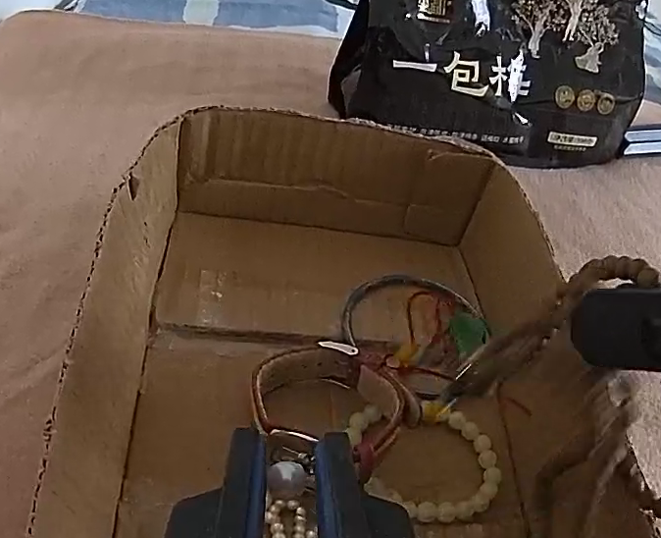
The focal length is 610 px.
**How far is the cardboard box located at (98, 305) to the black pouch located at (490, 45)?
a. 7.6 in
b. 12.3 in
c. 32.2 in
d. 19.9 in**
b

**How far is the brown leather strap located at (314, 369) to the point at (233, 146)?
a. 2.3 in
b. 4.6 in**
b

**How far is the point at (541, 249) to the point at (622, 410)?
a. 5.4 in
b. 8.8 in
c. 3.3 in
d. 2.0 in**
c

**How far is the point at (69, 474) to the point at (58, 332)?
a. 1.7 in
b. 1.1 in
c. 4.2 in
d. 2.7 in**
c

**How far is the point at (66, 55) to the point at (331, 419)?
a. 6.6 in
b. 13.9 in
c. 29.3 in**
b

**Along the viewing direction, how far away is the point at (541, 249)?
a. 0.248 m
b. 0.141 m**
a

